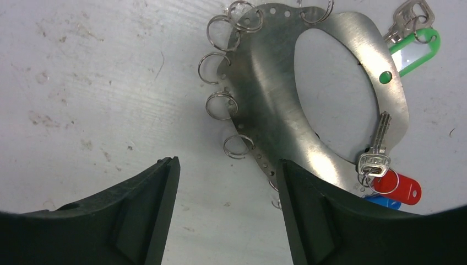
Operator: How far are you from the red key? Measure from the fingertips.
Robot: 17.0 centimetres
